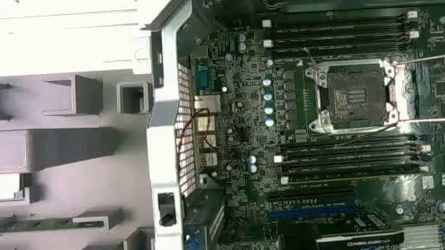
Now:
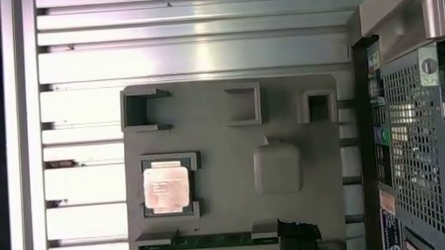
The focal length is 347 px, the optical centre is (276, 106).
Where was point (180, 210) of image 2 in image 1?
[12, 196]
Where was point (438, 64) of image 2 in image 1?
[151, 54]
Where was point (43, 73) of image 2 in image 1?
out of view
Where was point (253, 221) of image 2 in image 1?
[85, 207]
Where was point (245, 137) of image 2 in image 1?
[80, 126]
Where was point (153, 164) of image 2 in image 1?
out of view
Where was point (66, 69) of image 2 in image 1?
out of view
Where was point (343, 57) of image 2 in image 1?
hidden
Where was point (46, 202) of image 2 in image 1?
out of view
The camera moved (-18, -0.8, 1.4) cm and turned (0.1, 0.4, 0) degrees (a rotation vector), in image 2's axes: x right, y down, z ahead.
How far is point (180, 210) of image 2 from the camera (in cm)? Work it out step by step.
Match in image 1: (12, 196)
Lens distortion: small
Corrected for the turn = (12, 196) rotated by (-0.1, -0.4, 0) degrees = (8, 197)
Shift in x = 8 - 180 = -172 px
Pixels from centre = 8 - 276 = -268 px
Depth = (focal length * move right - pixels from centre * move ahead) / shift = (347 * (-18) - (-268) * 1.4) / (-172) = (-6246 - (-375.2)) / (-172) = -5870.8 / (-172) = 34.1 cm
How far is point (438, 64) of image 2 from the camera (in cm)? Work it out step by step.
Match in image 1: (151, 54)
Lens distortion: small
Corrected for the turn = (151, 54) rotated by (-0.1, -0.4, 0) degrees = (148, 54)
Shift in x = 148 - 438 = -290 px
Pixels from centre = 148 - 276 = -128 px
Depth = (focal length * move right - pixels from centre * move ahead) / shift = (347 * (-18) - (-128) * 1.4) / (-290) = (-6246 - (-179.2)) / (-290) = -6066.8 / (-290) = 20.9 cm
